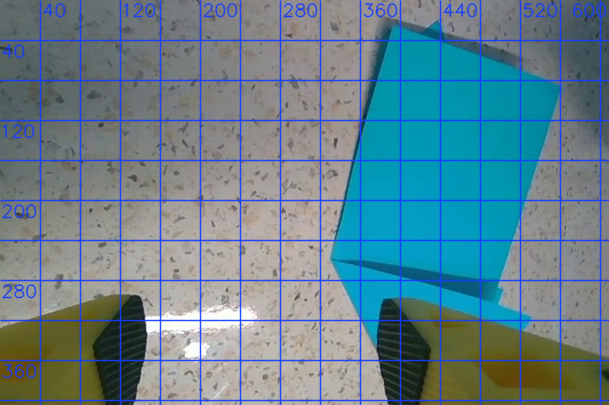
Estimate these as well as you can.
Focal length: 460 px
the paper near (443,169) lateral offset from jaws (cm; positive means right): 8
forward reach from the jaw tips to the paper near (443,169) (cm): 10
